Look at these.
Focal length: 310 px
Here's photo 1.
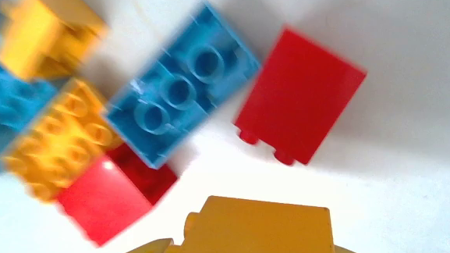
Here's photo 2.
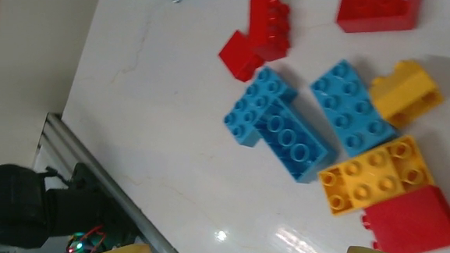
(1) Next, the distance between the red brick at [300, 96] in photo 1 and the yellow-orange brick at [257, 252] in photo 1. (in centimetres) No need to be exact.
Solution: 5
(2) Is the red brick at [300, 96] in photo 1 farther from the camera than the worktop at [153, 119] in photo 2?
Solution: No.
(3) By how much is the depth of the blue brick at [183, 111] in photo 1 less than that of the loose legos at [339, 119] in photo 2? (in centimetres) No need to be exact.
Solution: 8
